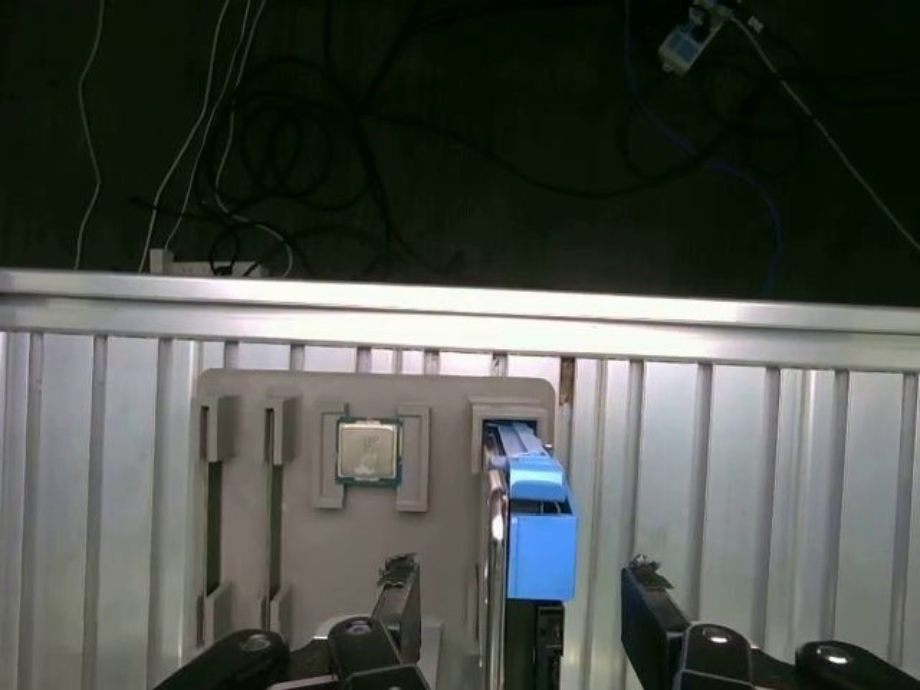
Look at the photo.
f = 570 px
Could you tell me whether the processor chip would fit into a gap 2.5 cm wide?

No

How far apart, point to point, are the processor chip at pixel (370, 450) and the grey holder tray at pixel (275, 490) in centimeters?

6.0 cm

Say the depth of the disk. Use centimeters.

17.4 cm

